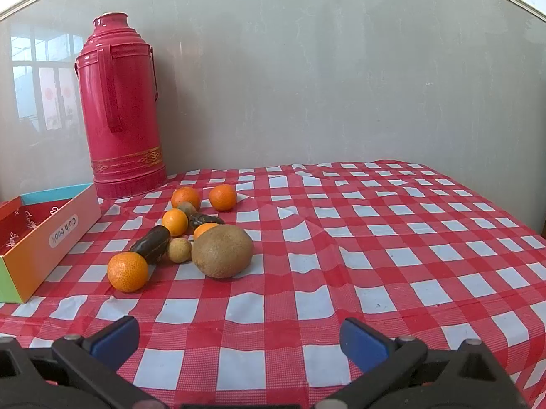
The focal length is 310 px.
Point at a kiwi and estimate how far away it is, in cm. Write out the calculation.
Pixel: (222, 252)
Edge pixels: (196, 265), (250, 238)
Apparent size = √((250 - 196)² + (265 - 238)²) = 60 px
Actual size ≈ 5.5 cm
Depth = focal length · actual size / apparent size = 310 · 5.5 / 60 = 28.4 cm
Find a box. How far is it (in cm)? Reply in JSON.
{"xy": [51, 218], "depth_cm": 31.8}
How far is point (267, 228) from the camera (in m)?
0.373
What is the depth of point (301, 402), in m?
0.160
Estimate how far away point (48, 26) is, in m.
0.498
